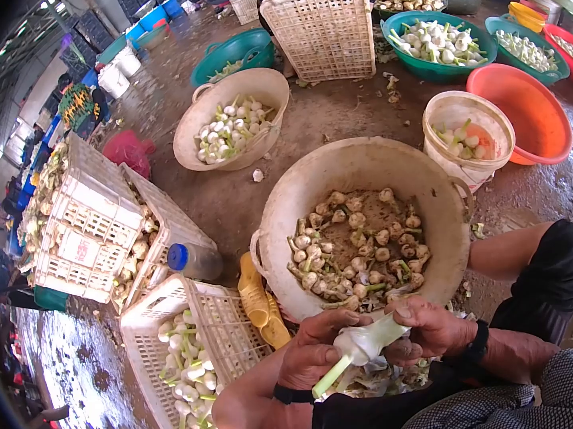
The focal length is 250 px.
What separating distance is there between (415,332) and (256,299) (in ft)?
1.632

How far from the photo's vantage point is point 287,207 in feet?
2.329

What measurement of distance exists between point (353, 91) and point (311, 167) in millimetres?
501

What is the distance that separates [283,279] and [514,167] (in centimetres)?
89.1

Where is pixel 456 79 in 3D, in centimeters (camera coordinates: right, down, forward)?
(70.2, -59.9, 74.9)

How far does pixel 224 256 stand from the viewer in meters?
0.865

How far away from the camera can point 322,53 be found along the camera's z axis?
0.815m

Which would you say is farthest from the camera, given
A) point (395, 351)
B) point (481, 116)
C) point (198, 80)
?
point (198, 80)

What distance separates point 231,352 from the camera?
0.528m

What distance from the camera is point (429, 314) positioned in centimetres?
22.1

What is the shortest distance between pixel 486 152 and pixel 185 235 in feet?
3.300

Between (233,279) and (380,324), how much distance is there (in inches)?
26.04

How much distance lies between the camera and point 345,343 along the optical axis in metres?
0.243

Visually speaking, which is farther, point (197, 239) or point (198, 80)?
point (198, 80)

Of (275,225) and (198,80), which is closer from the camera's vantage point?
(275,225)

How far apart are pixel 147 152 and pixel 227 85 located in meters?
0.613

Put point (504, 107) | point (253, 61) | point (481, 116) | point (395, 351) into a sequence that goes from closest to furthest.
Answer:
point (395, 351)
point (481, 116)
point (504, 107)
point (253, 61)

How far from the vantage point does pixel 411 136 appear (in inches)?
30.02

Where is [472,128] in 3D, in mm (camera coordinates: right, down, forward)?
(576, -281, 577)

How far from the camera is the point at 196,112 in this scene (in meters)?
1.038

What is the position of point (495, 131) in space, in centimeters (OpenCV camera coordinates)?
(60.7, -25.4, 49.7)

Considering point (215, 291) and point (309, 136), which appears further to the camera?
point (309, 136)

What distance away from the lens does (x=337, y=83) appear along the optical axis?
980 mm
